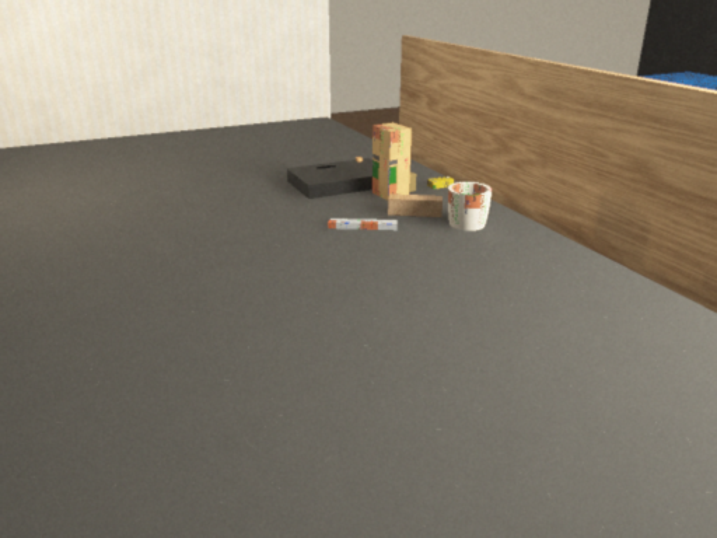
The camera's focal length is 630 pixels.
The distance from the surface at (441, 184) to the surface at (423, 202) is 0.183m.
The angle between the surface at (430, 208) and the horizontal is 88 degrees.
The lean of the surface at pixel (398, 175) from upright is 0 degrees.
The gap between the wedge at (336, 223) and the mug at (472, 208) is 0.095m.
